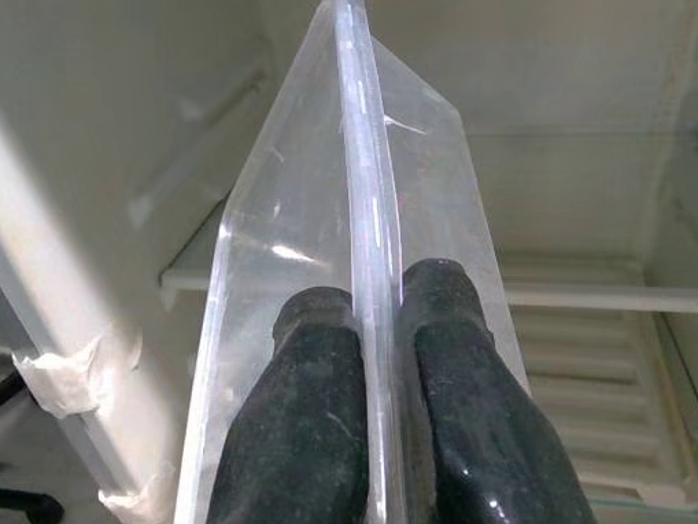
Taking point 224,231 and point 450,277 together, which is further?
point 224,231

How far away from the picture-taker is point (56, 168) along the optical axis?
0.250 metres

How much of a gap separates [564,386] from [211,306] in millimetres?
342

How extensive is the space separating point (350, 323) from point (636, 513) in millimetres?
405

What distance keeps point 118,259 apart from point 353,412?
26.7 cm

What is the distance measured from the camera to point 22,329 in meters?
0.258

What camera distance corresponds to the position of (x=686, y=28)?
0.424 m

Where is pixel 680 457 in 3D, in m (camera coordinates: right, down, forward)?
(0.231, 0.136, 0.387)

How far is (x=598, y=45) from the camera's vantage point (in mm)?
442

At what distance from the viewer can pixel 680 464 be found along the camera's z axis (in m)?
0.383

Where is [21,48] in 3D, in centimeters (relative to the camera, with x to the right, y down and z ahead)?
(-13.9, -9.0, 22.7)

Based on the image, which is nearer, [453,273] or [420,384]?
[420,384]

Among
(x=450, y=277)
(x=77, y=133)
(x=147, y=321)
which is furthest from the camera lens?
(x=147, y=321)

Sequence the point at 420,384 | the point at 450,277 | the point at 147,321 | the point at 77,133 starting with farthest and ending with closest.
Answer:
the point at 147,321 > the point at 77,133 > the point at 450,277 > the point at 420,384

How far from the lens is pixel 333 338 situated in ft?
0.237

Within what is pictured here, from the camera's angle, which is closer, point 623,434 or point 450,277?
point 450,277

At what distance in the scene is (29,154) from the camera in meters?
0.234

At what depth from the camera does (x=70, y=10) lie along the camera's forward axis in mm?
253

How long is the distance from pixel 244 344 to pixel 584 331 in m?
0.385

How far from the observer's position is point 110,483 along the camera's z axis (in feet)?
1.085

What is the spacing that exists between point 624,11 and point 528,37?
7.0 centimetres

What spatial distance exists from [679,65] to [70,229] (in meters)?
0.453

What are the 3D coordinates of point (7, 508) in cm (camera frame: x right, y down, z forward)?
(-54.1, 39.0, 83.7)
